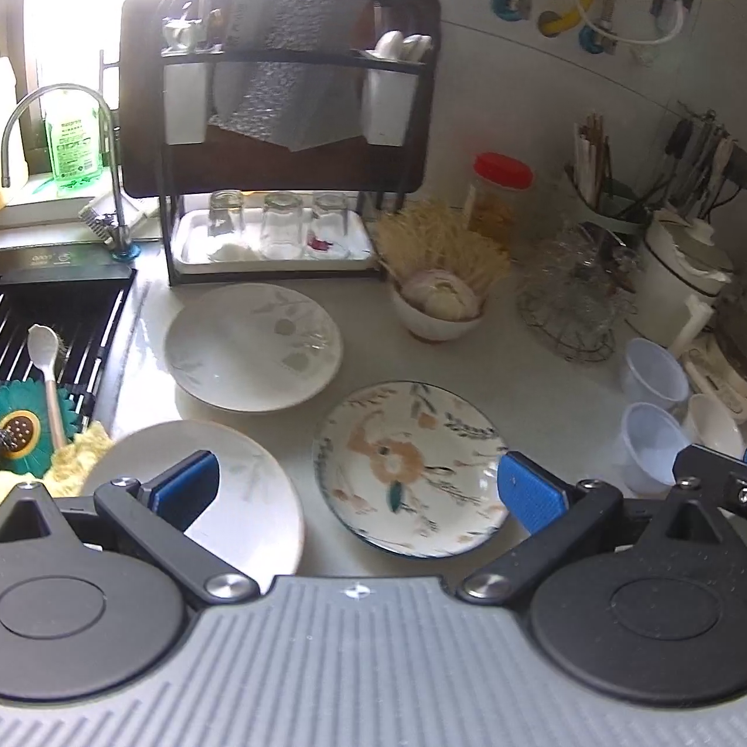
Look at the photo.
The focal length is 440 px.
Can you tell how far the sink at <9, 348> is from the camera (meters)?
About 0.494 meters
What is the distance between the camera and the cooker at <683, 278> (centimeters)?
About 53.4 centimeters
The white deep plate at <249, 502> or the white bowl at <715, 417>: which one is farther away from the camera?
The white bowl
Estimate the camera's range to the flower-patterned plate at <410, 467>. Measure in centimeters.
About 39.5 centimeters
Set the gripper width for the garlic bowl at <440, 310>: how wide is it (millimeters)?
About 52 millimeters
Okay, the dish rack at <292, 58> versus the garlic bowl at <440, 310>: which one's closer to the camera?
The dish rack
